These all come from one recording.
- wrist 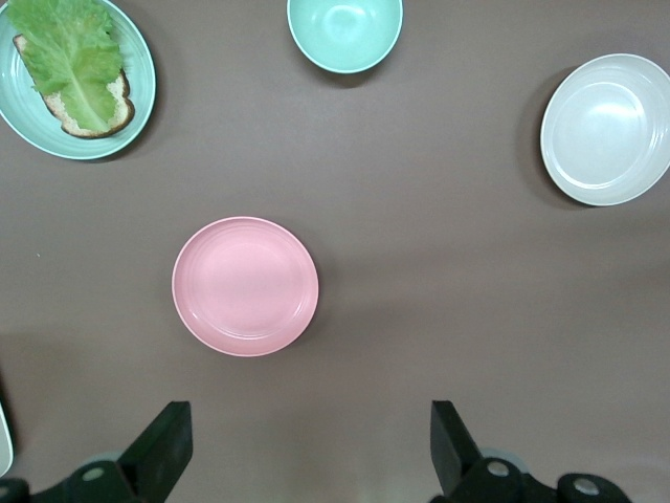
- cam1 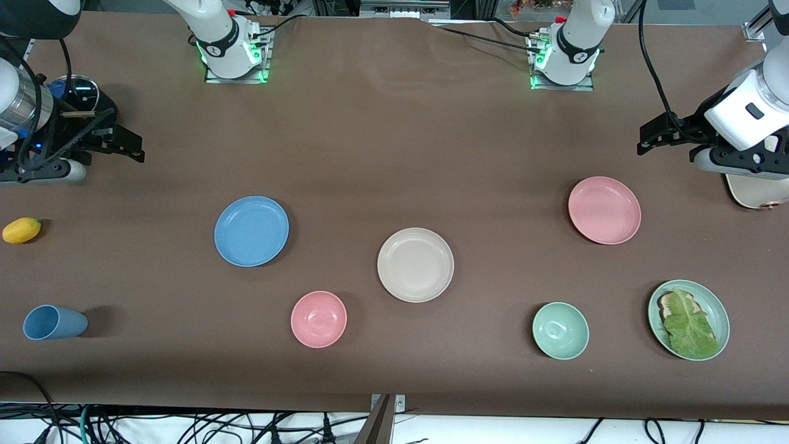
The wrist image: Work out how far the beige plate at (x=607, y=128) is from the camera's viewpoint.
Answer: 21.7 in
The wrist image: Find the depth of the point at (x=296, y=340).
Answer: 22.7 in
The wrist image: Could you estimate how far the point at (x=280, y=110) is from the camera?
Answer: 21.0 in
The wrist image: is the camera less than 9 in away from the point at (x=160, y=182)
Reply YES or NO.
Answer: NO
